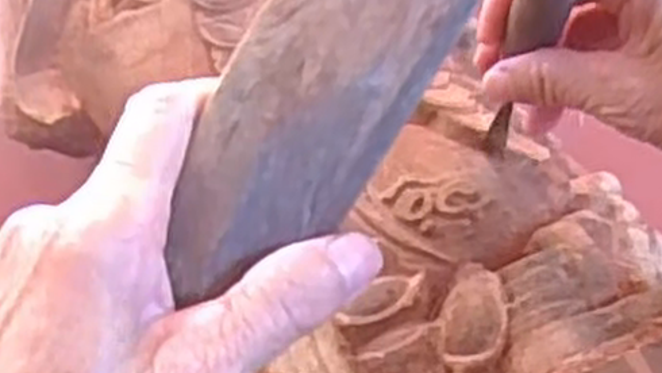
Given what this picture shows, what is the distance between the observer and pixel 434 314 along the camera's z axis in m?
0.445

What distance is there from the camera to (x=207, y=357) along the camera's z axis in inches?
10.03

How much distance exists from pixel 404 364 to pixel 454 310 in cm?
3.1

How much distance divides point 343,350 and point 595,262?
11.3cm

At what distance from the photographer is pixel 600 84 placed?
0.365 meters

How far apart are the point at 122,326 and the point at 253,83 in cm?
7.0

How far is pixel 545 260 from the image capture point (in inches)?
17.45

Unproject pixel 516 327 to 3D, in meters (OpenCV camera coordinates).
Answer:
(0.077, 0.058, 0.433)

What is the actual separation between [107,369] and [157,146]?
0.190 ft

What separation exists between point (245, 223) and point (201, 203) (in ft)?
0.040

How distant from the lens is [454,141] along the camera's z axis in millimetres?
485

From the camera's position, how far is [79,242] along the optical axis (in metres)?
0.250

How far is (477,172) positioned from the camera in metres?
0.472

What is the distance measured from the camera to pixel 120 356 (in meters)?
0.248

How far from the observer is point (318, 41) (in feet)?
0.908

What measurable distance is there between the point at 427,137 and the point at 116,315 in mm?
259

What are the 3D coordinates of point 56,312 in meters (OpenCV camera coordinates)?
(-0.061, 0.028, 0.247)

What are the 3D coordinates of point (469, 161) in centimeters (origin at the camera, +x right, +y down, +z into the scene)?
(6.2, -1.1, 47.6)
